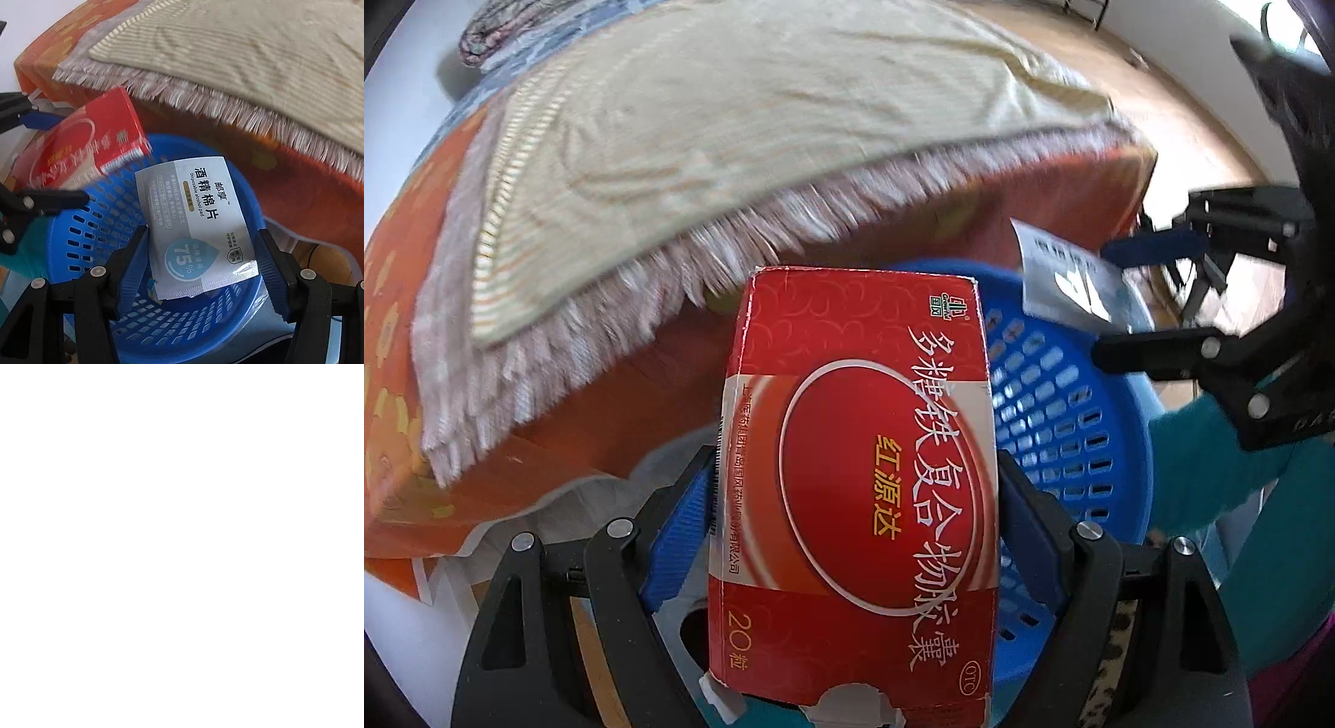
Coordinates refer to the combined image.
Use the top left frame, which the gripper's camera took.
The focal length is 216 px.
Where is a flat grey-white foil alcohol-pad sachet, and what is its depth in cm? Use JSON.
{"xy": [195, 228], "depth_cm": 11.5}
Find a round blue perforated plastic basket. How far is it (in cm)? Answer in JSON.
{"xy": [101, 231], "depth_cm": 31.0}
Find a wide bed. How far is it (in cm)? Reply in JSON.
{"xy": [269, 46], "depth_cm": 20.5}
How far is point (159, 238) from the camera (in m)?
0.11
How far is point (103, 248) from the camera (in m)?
0.31
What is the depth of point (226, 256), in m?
0.11
